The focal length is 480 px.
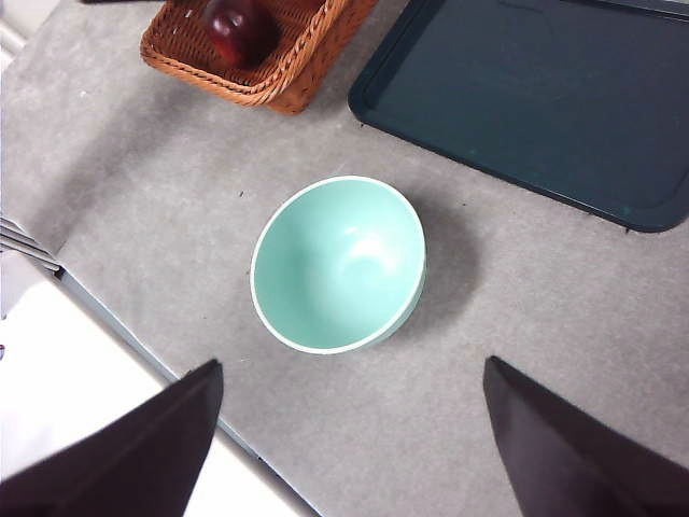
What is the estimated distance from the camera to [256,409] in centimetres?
35.1

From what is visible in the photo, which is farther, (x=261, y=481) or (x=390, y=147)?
(x=390, y=147)

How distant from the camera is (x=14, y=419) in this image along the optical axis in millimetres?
432

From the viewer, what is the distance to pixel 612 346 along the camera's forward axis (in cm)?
28.2

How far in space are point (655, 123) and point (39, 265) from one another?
554 mm

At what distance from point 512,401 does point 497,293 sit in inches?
8.77

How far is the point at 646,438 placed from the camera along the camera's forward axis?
26.1cm

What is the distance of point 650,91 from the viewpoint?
32.3 centimetres

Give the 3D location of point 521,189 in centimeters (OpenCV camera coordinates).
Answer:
(11.6, -4.7, 33.6)

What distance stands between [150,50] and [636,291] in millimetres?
444

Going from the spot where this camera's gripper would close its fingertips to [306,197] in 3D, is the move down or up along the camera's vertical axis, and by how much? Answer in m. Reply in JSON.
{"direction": "up", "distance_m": 0.071}

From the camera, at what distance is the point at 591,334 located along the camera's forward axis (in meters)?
0.29

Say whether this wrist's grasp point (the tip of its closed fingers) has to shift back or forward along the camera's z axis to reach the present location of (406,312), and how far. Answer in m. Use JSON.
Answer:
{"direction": "forward", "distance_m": 0.165}

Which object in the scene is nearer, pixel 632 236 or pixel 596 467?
pixel 596 467

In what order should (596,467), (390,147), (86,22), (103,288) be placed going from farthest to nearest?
(86,22)
(103,288)
(390,147)
(596,467)

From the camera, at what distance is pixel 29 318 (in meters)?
0.47

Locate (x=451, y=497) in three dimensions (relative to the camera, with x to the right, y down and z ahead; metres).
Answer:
(0.058, 0.140, 0.285)

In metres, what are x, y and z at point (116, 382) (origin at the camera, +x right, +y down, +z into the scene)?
(-0.196, 0.105, 0.405)

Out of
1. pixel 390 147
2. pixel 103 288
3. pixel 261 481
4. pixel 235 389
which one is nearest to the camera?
pixel 261 481

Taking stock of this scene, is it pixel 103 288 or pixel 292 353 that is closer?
pixel 292 353

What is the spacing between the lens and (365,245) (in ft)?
1.19

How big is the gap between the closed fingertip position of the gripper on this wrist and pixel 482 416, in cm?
19.9

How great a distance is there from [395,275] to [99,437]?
0.27 m

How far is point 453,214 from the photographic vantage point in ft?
1.14

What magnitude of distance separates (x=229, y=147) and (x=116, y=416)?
0.25m

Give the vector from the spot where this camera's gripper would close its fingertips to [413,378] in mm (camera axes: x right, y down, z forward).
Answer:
(39, 50, 195)

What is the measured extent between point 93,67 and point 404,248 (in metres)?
0.48
